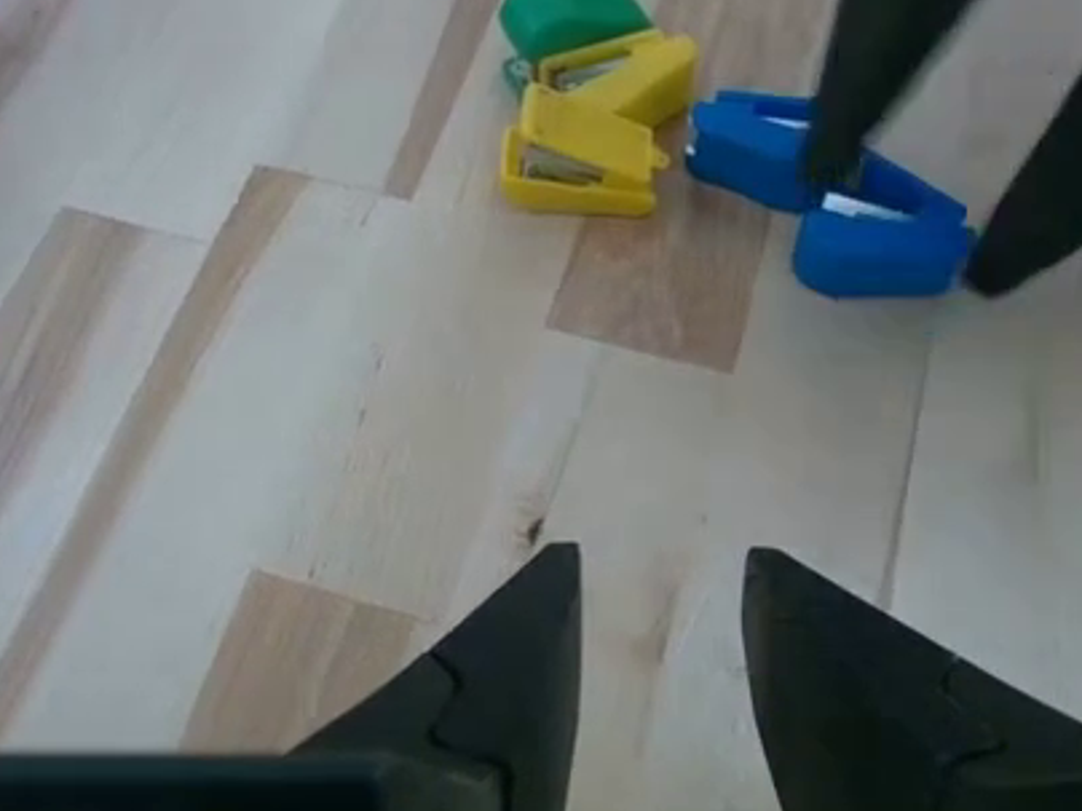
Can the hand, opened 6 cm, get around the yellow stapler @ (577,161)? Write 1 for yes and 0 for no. 1
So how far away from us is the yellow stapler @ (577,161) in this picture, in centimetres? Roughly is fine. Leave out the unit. 21
